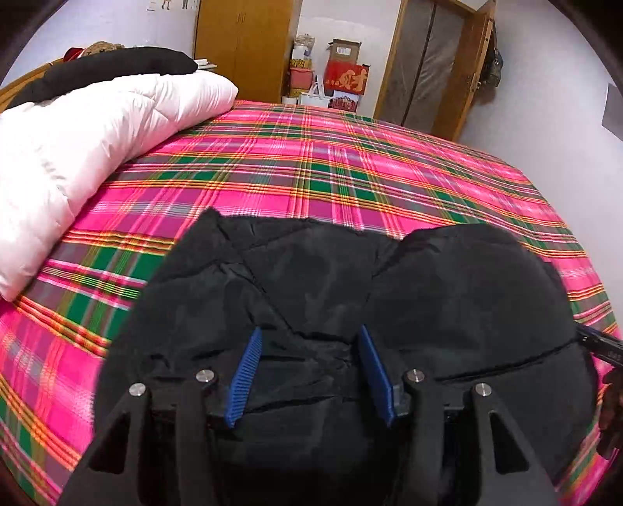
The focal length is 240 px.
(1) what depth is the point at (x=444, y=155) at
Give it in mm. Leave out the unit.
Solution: 671
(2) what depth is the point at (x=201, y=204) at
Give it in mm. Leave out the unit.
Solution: 308
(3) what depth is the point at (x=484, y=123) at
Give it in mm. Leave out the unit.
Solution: 1546
